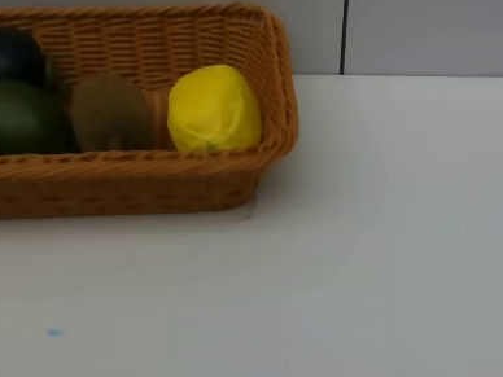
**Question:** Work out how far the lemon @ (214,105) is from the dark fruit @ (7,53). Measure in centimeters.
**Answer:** 14.4

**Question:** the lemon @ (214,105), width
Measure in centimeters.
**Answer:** 5.4

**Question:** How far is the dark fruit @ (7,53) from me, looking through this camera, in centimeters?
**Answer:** 49.8

